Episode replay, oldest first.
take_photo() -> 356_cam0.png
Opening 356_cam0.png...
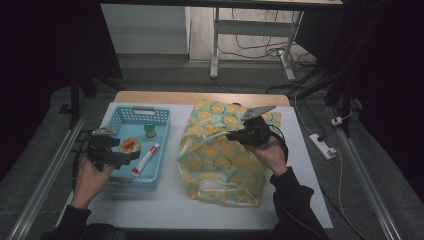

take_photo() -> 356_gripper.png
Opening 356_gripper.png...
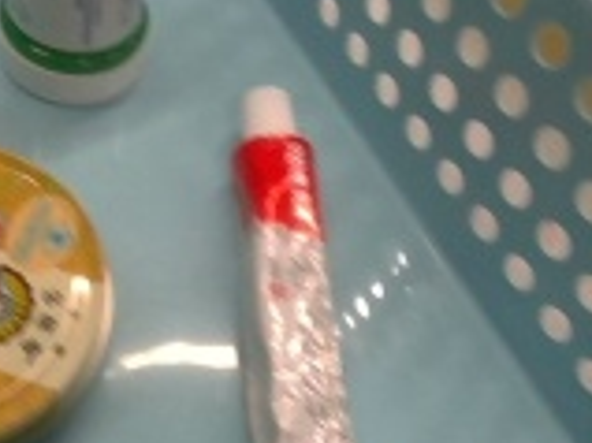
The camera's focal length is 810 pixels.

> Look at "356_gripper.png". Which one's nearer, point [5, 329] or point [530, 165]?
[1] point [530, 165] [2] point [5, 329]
[2] point [5, 329]
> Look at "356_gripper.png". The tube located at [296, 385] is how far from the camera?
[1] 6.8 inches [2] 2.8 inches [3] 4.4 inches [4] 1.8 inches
[1] 6.8 inches
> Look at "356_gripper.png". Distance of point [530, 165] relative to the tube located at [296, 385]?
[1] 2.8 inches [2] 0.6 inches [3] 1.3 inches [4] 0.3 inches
[1] 2.8 inches
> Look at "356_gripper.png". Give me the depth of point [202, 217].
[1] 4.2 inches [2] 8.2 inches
[2] 8.2 inches
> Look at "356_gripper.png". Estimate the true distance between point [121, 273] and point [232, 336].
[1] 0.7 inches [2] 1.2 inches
[2] 1.2 inches
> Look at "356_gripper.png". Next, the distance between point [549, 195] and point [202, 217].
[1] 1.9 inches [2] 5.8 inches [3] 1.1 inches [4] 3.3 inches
[4] 3.3 inches
